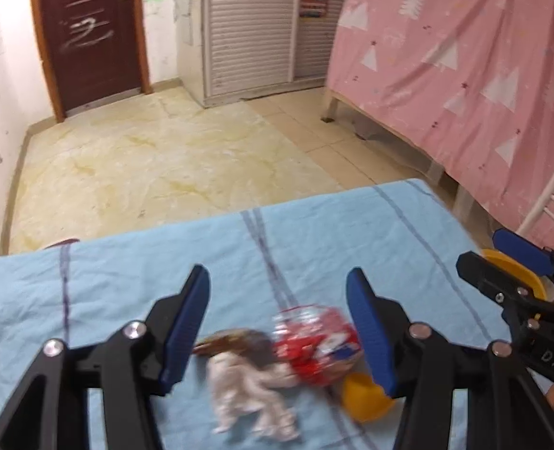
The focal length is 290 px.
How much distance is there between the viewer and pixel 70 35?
1.475m

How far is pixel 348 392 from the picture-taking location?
0.563 ft

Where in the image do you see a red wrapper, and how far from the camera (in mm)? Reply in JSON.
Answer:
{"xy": [316, 345], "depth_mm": 190}

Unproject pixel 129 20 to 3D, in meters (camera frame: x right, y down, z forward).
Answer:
(-1.167, -1.577, 1.677)

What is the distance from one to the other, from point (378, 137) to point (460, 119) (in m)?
0.677

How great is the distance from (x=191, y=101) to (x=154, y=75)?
509 millimetres

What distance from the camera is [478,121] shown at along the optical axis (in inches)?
42.70

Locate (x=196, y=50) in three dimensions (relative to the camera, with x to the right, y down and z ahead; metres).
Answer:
(-0.572, -1.208, 1.747)

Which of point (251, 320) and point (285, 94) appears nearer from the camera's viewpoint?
point (251, 320)

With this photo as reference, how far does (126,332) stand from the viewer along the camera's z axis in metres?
0.072

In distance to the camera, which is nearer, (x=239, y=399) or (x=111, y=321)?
(x=239, y=399)

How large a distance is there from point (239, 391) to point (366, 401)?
8.2 cm

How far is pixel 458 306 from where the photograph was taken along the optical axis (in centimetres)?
24.3

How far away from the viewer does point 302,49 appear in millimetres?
2100

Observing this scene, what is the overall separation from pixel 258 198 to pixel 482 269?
4.263 feet

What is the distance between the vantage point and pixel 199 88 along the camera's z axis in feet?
6.384

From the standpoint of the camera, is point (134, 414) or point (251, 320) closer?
point (134, 414)

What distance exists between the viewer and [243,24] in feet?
5.492

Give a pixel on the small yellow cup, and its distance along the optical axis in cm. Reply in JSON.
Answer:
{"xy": [361, 397], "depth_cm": 16.3}
